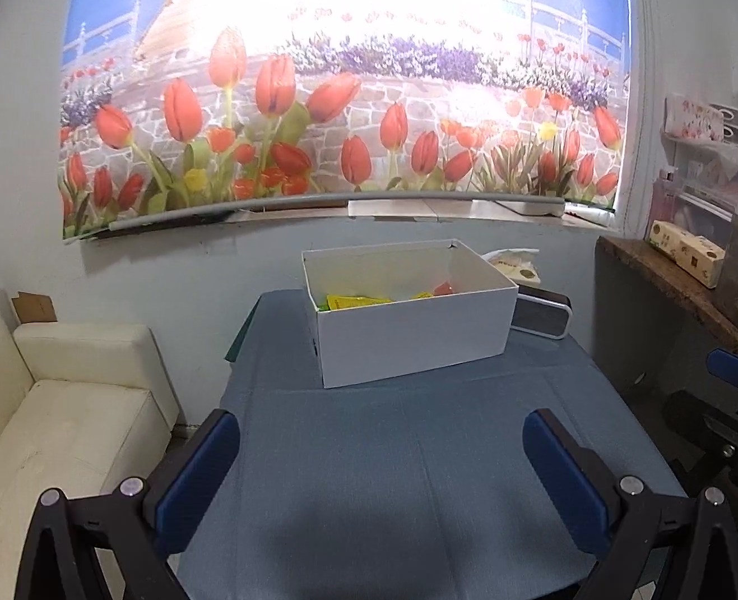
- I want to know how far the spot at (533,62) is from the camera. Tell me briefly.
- Seen from the camera, the spot at (533,62) lies at a depth of 57.1 centimetres.
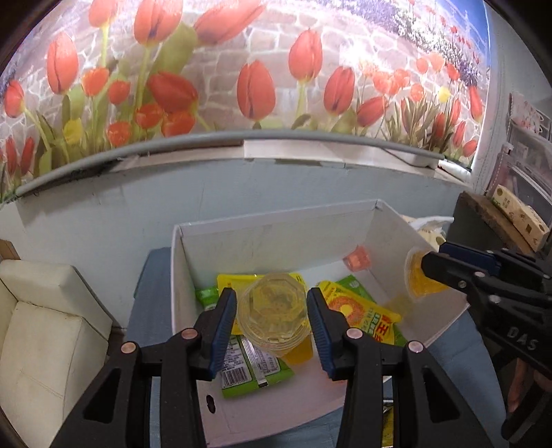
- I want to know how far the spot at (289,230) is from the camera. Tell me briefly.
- Seen from the camera, the spot at (289,230) lies at a depth of 26.5 centimetres.
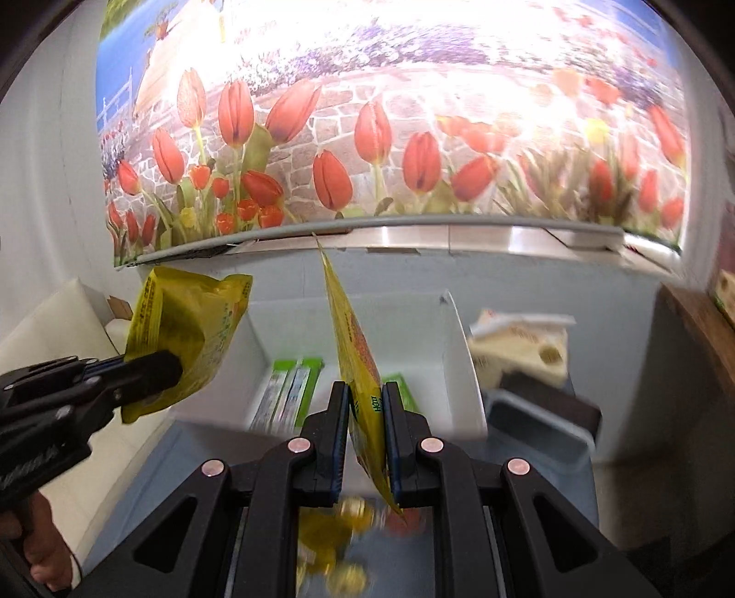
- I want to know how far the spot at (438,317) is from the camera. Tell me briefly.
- Seen from the camera, the spot at (438,317) lies at a depth of 35.9 centimetres.
